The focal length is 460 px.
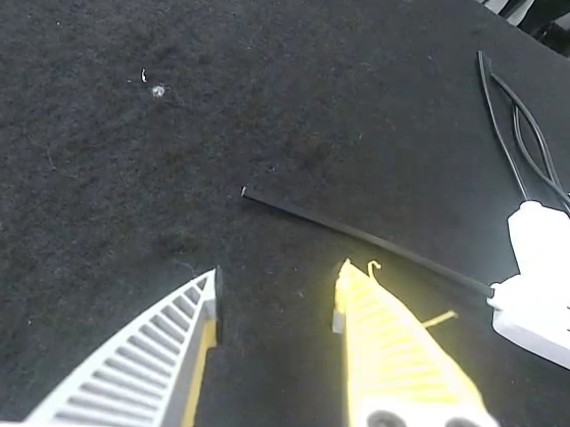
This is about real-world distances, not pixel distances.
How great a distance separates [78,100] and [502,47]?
30.2 cm

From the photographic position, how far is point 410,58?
0.311 m

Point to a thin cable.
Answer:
[363,235]

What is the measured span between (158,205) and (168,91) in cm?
6.6

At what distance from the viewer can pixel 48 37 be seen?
0.223m

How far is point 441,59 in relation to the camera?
32.1 cm

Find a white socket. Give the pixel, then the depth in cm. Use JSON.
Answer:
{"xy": [557, 294], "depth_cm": 23.5}

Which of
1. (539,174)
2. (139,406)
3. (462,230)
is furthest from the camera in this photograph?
(539,174)

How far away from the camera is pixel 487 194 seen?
10.74 inches

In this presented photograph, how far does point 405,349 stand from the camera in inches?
4.09

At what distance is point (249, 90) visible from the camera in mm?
250

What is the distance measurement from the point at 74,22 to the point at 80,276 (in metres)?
0.136

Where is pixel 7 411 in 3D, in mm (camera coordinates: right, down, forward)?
(-90, 64, 149)

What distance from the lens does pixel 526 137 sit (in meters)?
0.310

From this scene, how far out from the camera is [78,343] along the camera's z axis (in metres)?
0.166

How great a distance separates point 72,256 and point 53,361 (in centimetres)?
3.9

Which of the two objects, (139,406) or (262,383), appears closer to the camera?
(139,406)

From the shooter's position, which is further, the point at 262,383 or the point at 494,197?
the point at 494,197

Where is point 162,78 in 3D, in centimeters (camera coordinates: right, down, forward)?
(-6.2, -6.9, 23.4)
